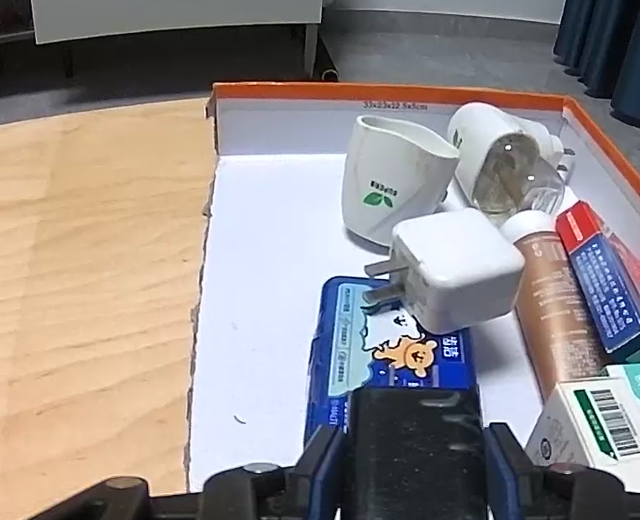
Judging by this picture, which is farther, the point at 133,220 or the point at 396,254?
the point at 133,220

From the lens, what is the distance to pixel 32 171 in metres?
0.38

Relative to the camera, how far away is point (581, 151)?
0.36 m

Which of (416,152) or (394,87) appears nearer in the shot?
(416,152)

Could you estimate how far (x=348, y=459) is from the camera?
0.14 metres

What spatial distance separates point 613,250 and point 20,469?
10.21 inches

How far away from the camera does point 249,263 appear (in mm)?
307

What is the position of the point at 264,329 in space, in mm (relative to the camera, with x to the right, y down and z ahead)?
(-24, 30, 271)

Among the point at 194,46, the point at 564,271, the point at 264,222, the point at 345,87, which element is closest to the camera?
the point at 564,271

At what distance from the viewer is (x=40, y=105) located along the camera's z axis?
1.31 metres

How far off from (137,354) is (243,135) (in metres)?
0.17

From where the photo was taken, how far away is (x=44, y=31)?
1.12 m

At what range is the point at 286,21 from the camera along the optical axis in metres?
1.21

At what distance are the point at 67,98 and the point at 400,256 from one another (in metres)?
1.32

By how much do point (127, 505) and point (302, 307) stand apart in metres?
0.20

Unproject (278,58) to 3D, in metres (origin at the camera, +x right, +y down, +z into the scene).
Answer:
(-0.112, -0.493, 1.489)

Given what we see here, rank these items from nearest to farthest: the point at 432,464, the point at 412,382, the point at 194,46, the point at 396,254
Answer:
the point at 432,464 < the point at 412,382 < the point at 396,254 < the point at 194,46

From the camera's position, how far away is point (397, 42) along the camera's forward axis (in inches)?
65.53

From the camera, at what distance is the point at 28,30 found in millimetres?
1210

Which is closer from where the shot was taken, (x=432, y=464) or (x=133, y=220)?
(x=432, y=464)

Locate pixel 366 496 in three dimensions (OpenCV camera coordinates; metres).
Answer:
(0.009, 0.050, 0.127)

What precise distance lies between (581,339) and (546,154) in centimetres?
14.3

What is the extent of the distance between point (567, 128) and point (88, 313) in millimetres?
299
